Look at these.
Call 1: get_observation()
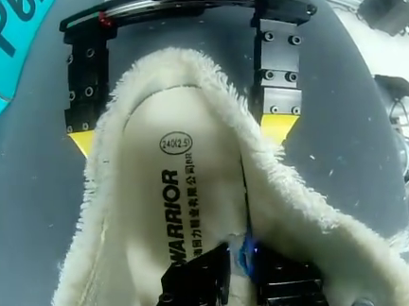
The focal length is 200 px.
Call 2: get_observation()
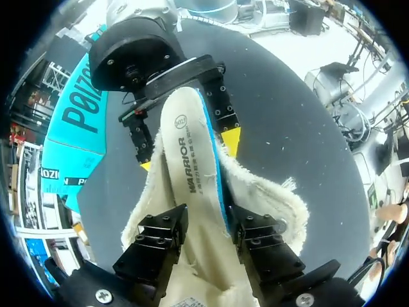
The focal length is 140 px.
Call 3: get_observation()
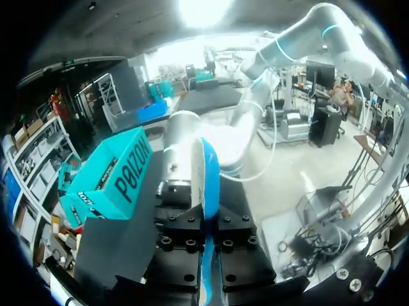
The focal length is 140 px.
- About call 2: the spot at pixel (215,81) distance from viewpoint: 116 mm
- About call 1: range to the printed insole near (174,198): 106 mm
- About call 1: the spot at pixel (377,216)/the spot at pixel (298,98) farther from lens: the spot at pixel (377,216)
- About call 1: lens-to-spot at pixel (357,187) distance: 120 mm
